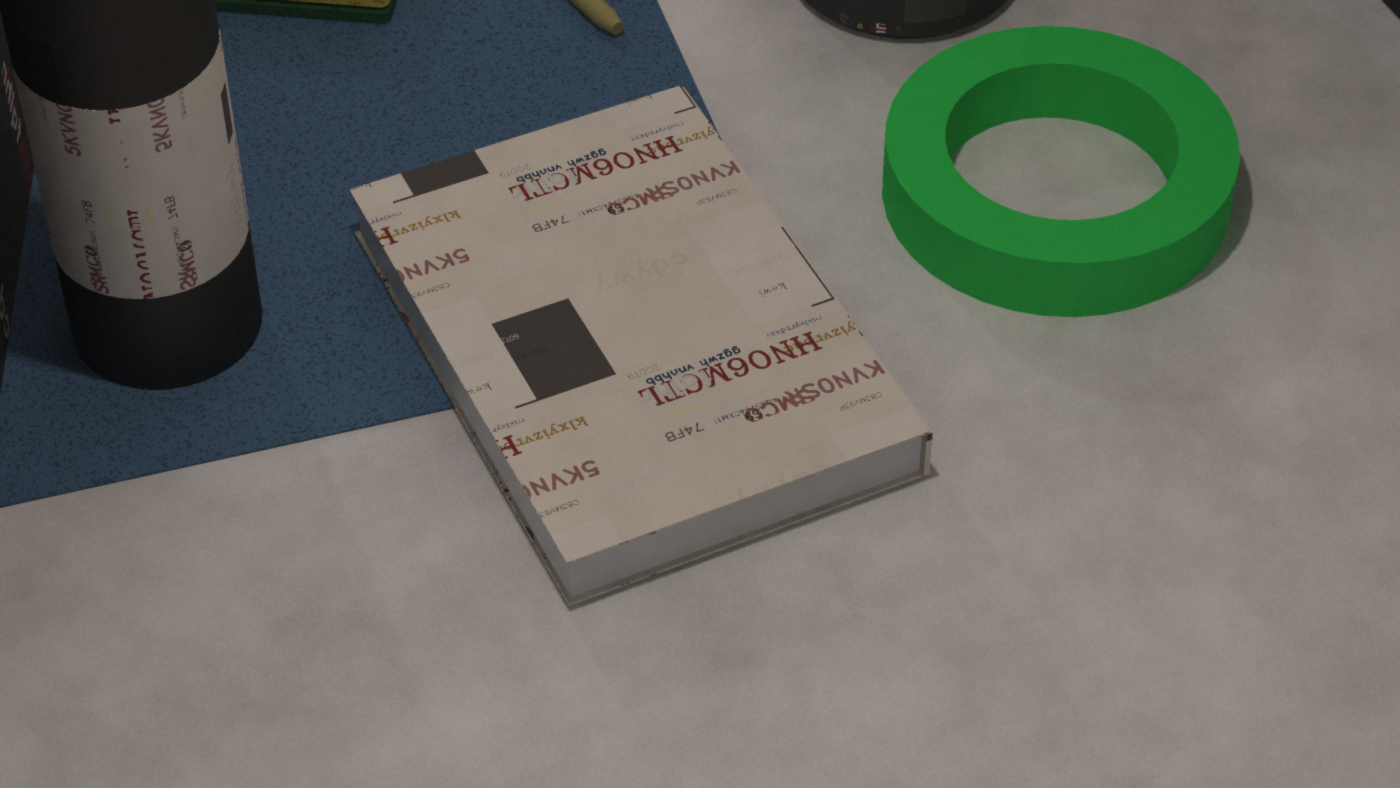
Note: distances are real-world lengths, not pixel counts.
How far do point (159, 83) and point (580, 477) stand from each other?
0.543 feet

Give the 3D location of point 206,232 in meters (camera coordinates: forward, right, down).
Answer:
(0.889, -0.147, -0.048)

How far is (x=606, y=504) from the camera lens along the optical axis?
0.87 m

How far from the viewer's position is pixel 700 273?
0.93 m

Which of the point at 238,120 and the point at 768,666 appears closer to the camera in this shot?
the point at 768,666

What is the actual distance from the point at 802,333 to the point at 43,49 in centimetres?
24.3

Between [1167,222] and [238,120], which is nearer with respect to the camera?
[1167,222]

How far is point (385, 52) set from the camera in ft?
3.40

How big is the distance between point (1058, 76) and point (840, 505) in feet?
0.63

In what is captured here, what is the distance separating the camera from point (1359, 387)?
92.7cm

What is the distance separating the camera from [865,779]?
2.706ft

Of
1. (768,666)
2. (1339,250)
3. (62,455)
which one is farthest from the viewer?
(1339,250)

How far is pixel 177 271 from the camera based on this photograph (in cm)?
89.2

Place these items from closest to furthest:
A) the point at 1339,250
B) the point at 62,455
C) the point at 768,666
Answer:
the point at 768,666
the point at 62,455
the point at 1339,250

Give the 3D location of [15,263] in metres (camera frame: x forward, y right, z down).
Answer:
(0.955, -0.219, -0.042)

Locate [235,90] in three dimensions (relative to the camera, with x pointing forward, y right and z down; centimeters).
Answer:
(102.2, -15.9, -10.4)

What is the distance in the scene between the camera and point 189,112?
855 mm

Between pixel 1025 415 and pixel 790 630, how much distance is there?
0.11 m

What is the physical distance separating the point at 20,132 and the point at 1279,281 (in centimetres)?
41.1

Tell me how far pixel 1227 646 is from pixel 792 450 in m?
0.14

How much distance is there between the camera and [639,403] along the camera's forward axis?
0.89 meters

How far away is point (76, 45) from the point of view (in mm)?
825

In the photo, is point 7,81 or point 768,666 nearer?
point 768,666
